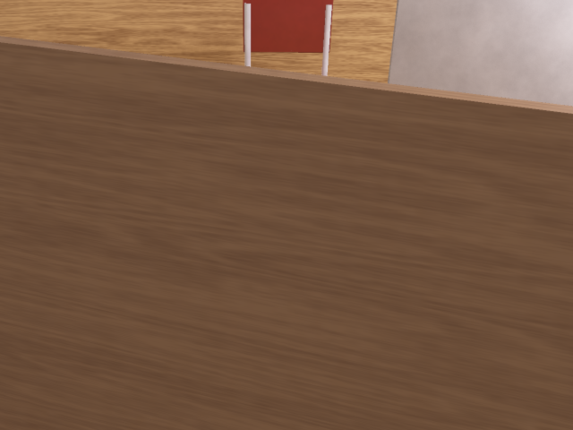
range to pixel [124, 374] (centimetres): 76.1
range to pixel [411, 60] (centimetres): 92.4
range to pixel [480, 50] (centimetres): 88.2
